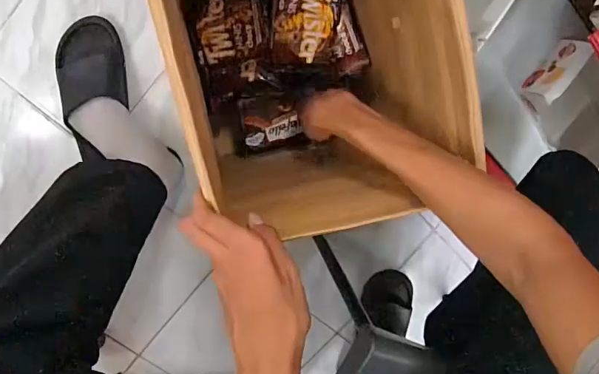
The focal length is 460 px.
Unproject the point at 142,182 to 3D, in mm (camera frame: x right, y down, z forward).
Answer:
(-229, -10, 642)

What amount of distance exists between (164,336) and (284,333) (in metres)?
0.619

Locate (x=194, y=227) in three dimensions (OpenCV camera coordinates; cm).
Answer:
(-9.2, 3.5, 39.2)

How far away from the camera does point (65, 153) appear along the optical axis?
0.726 meters

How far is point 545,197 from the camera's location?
569 millimetres

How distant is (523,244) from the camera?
0.327 meters

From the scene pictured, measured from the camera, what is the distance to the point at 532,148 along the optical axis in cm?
72.5

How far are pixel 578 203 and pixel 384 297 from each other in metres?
0.478

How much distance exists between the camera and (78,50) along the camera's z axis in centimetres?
68.3

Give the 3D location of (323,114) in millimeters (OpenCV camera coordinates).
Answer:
(28, -82, 511)

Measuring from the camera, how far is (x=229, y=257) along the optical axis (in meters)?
0.382

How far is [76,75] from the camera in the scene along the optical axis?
2.255ft

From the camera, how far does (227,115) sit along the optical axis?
0.742m

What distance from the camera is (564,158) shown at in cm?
56.8
